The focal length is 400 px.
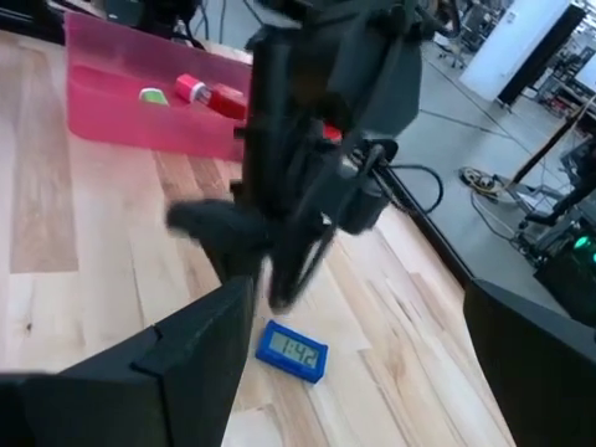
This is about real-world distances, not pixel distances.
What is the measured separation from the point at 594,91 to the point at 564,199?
877 millimetres

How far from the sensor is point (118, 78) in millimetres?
586

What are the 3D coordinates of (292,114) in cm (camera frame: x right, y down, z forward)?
(-0.3, -7.4, 27.3)

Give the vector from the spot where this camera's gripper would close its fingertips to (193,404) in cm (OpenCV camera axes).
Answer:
(-3.6, 1.2, -3.7)

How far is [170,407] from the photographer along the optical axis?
6.3cm

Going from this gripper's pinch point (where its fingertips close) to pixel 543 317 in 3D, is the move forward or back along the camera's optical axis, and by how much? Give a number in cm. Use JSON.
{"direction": "back", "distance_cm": 3.2}

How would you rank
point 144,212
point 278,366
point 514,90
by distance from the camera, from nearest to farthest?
point 278,366 → point 144,212 → point 514,90

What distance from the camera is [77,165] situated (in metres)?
0.431

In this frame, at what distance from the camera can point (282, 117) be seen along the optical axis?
273 mm

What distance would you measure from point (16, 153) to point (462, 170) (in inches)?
144.21

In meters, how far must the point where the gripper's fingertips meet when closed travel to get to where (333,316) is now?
0.331

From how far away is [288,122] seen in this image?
0.273 metres

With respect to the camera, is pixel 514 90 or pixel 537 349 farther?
pixel 514 90

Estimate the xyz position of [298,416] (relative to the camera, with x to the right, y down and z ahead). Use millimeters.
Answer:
(1, 160, 331)

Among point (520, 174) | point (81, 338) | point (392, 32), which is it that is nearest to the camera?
point (392, 32)

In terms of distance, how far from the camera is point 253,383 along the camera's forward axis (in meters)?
0.336

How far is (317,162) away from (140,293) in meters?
0.195

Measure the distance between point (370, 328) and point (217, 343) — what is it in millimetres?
384

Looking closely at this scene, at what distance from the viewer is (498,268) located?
8.494 ft

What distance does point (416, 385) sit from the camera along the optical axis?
16.04 inches

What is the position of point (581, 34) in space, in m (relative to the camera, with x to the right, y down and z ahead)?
(3.413, -2.279, 4.593)

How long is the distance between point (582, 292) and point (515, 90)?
375.3 cm

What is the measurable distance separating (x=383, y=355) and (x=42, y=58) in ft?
1.856

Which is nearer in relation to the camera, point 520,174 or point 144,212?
point 144,212

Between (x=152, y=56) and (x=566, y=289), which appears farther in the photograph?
(x=566, y=289)

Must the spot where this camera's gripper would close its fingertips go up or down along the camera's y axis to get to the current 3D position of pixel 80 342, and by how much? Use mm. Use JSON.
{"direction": "down", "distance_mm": 68}

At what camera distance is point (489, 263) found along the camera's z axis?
2599 mm
